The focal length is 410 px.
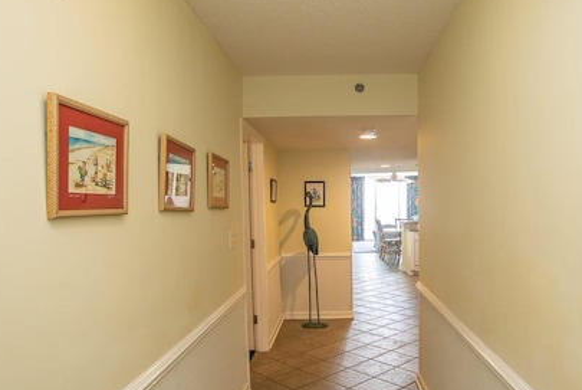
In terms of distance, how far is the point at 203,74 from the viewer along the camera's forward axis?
2.32 meters

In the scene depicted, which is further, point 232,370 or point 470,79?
point 232,370

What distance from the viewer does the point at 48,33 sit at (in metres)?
1.12

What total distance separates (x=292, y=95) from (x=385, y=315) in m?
3.26

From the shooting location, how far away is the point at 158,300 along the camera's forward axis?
1.64 meters

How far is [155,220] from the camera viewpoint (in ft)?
5.48

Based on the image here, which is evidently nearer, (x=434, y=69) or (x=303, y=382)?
(x=434, y=69)

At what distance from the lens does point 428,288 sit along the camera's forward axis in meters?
2.72

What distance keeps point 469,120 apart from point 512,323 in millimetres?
937

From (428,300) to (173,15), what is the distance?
86.8 inches

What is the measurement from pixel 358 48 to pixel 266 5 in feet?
2.36

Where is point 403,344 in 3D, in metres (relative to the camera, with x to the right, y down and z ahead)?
(1.16, 1.54, 3.97)

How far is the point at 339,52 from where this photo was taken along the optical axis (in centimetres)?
264

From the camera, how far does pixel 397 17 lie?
7.01 ft

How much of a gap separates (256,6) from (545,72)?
1417mm

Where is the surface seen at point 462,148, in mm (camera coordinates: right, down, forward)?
(844, -225, 1929)

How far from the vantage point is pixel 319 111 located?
3157 mm

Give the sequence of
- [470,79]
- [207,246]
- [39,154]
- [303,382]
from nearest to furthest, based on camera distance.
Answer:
[39,154], [470,79], [207,246], [303,382]

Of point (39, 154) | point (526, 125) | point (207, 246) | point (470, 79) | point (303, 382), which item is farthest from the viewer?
point (303, 382)

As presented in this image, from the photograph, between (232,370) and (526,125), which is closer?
(526,125)

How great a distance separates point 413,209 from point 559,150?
12.8m

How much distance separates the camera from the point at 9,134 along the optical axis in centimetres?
98

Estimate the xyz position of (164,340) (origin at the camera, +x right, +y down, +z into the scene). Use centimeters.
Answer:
(-49, 58, 167)
